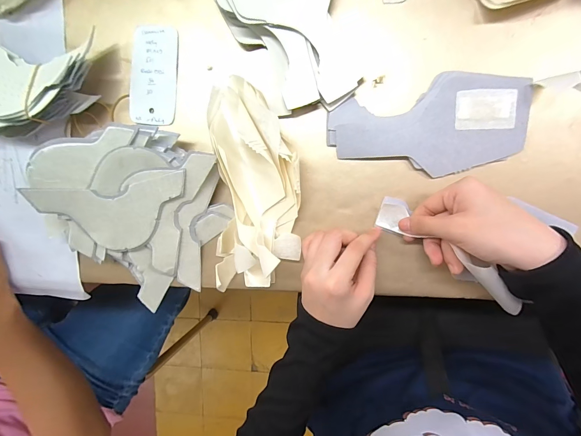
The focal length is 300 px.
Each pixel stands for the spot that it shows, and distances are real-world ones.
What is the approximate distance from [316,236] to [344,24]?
212mm

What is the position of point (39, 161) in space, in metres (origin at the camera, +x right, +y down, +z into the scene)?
(-0.238, -0.054, 0.284)

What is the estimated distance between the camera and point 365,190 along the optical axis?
1.045ft

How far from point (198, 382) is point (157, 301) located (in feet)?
3.06

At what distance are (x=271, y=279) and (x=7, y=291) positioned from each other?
0.32m

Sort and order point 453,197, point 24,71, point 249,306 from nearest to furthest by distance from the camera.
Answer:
point 453,197, point 24,71, point 249,306

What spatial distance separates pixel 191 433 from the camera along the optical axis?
113.2 cm

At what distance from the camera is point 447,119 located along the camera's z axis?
292 mm

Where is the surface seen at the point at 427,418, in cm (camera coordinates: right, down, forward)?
(12.3, 17.9, 26.8)

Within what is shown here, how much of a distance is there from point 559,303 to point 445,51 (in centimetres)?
24.9

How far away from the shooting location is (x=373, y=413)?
0.35 m

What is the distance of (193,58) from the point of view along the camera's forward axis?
1.054 ft

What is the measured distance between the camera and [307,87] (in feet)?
0.99

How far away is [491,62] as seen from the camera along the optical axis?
0.976 feet

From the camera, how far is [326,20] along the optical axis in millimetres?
290

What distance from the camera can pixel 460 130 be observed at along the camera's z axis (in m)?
0.29

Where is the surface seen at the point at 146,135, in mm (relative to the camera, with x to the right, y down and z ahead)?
(-140, -80, 292)

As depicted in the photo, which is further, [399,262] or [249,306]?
[249,306]

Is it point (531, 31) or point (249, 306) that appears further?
point (249, 306)

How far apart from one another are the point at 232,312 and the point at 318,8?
988mm

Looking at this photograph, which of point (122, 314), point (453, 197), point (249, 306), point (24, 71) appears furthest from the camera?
point (249, 306)

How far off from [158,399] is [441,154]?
1276 mm

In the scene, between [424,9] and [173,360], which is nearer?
[424,9]
